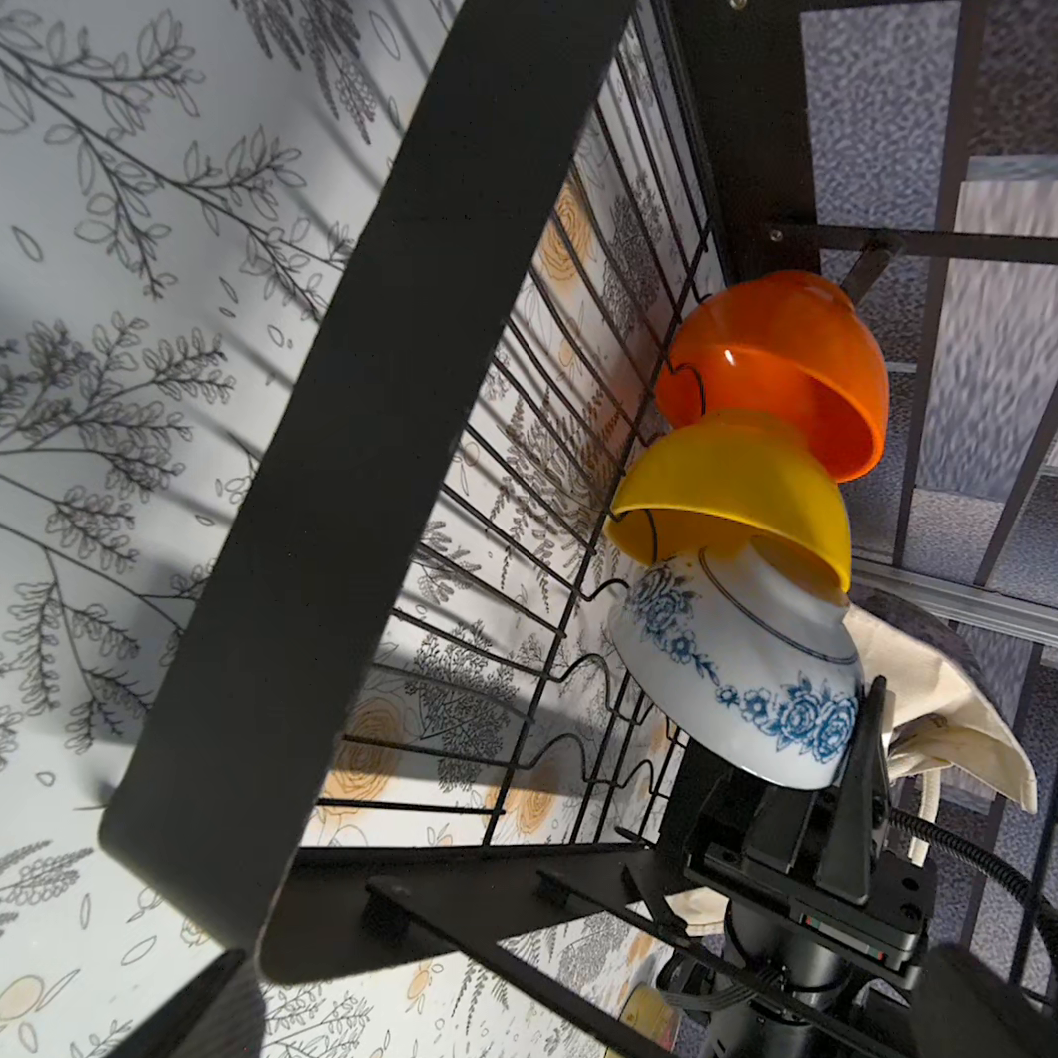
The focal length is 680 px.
Would you say the blue-and-white floral bowl located at (735, 641) is wider than 0.19 metres? (Y/N) N.
Which vertical direction in the frame gets the orange bowl located at (775, 346) over to the blue-and-white floral bowl located at (735, 641)? Down.
Direction in the image for moving the yellow bowl located at (728, 480) to the blue-and-white floral bowl located at (735, 641)? Answer up or down. Down.
